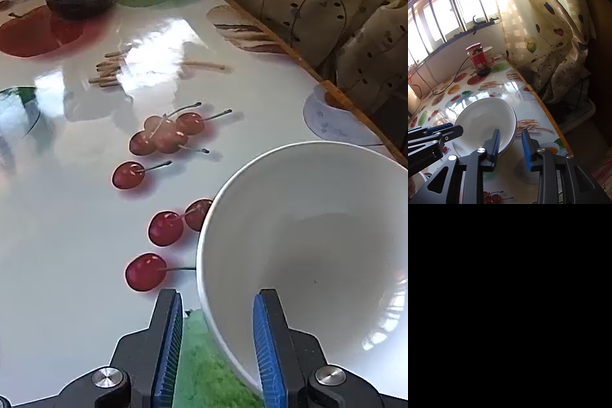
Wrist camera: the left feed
From where the picture was taken, the white bowl at (335,259) is about 0.160 metres away.
The 3D distance between the spot at pixel (181,401) and the white bowl at (335,259) comes to 0.091 metres.
The spot at pixel (32,85) and the spot at pixel (122,84) are 0.066 metres apart.
The estimated depth of the spot at pixel (13,172) from the camera is 0.213 metres.
Relative to the camera, the spot at pixel (32,85) sits at a depth of 0.252 metres.
